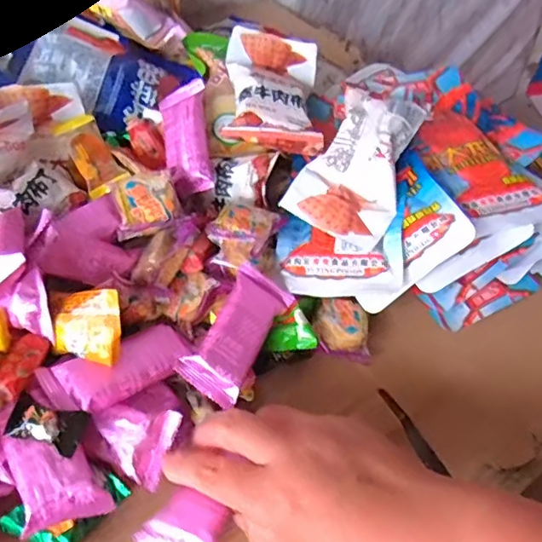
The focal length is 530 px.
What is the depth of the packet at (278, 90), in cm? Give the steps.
Edge pixels: (270, 32), (270, 149)
Real span ≈ 9.6 cm
Span in the image = 149 - 32 = 117 px
Distance = focal length * real span / span in the image = 530 * 9.6 / 117 = 43.5 cm
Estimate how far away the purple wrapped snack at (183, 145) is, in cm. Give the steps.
Edge pixels: (181, 86), (192, 195)
Real span ≈ 8.7 cm
Span in the image = sqrt((192 - 181)^2 + (195 - 86)^2) = 110 px
Distance = focal length * real span / span in the image = 530 * 8.7 / 110 = 41.9 cm
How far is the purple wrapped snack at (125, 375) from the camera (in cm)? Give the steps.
Edge pixels: (41, 401), (190, 346)
Real span ≈ 9.8 cm
Span in the image = sqrt((190 - 41)^2 + (401 - 346)^2) = 159 px
Distance = focal length * real span / span in the image = 530 * 9.8 / 159 = 32.7 cm
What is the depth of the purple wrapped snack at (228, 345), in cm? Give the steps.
Edge pixels: (273, 281), (200, 392)
Real span ≈ 9.0 cm
Span in the image = sqrt((273 - 200)^2 + (392 - 281)^2) = 133 px
Distance = focal length * real span / span in the image = 530 * 9.0 / 133 = 35.9 cm
